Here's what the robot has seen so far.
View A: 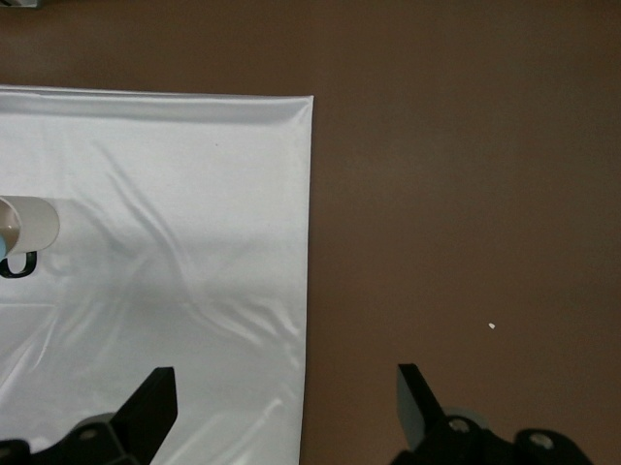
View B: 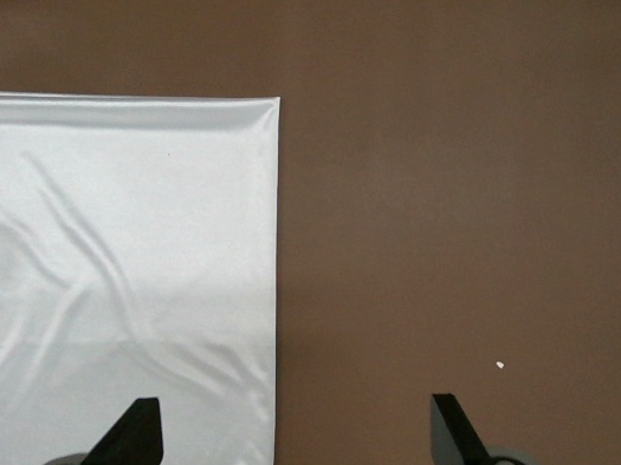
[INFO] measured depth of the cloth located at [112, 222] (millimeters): 620
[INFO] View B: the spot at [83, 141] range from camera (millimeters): 621
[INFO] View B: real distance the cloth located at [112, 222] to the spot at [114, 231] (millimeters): 13
